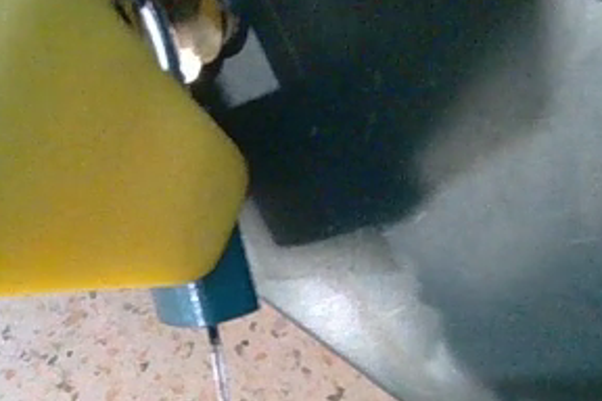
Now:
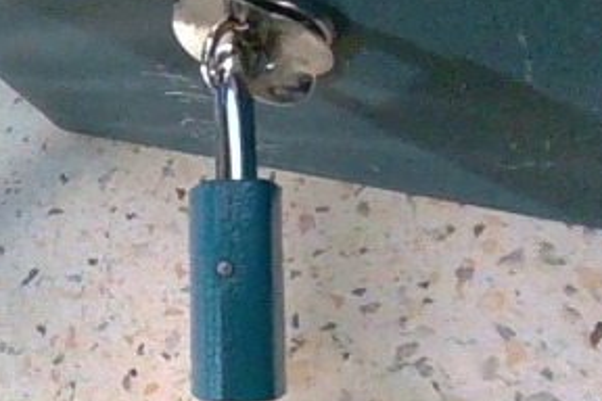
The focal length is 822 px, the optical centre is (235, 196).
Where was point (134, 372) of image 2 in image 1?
[246, 343]
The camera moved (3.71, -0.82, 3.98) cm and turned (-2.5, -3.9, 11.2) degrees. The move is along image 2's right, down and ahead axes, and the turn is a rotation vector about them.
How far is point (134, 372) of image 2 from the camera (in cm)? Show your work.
Match in image 1: (246, 343)
Lens distortion: small
Without the rotation = (246, 343) rotated by (2.5, 3.9, -11.2) degrees = (326, 297)
Parallax in x = 326 - 134 = 192 px
Pixels from centre = 326 - 235 = 91 px
Depth = (focal length * move right - pixels from centre * move ahead) / parallax = (822 * 3.71 - 91 * 3.98) / 192 = (3049.62 - 362.18) / 192 = 2687.44 / 192 = 14.0 cm
